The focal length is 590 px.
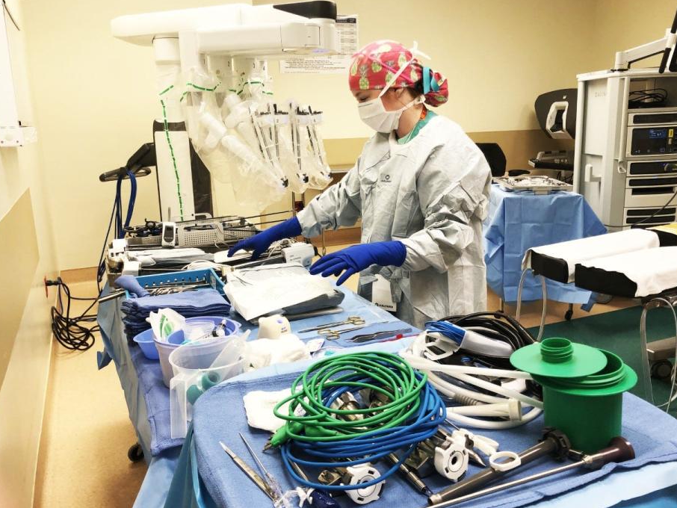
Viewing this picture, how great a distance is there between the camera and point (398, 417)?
2.82ft

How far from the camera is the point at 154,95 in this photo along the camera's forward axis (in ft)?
14.6

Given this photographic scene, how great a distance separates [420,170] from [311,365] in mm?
1000

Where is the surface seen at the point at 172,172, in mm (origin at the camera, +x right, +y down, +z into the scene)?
(-747, -369, 2653)

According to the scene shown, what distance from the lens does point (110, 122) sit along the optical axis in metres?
4.40

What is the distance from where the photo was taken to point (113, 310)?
1950mm

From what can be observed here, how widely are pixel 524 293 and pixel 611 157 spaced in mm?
1084

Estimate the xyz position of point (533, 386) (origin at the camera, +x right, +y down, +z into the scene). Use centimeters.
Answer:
(33, 22, 99)

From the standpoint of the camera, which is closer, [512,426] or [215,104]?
[512,426]

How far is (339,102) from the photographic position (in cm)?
555

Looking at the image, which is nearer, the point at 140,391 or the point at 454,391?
the point at 454,391

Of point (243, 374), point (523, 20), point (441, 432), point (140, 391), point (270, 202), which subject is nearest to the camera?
point (441, 432)

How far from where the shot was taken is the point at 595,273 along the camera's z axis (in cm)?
215

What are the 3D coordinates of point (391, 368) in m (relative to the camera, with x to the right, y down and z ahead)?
(0.09, 0.20, 1.03)

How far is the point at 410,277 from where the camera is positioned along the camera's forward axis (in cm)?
197

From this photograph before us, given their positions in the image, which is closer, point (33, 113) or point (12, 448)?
point (12, 448)

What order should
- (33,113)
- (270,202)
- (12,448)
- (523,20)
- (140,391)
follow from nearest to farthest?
(140,391) < (12,448) < (270,202) < (33,113) < (523,20)

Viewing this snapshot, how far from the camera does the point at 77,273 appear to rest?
457 cm

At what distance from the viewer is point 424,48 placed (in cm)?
571

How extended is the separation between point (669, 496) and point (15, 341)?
77.9 inches

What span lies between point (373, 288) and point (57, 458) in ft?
5.01

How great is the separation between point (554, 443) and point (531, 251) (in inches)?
63.9

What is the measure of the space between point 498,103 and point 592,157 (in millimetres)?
2121
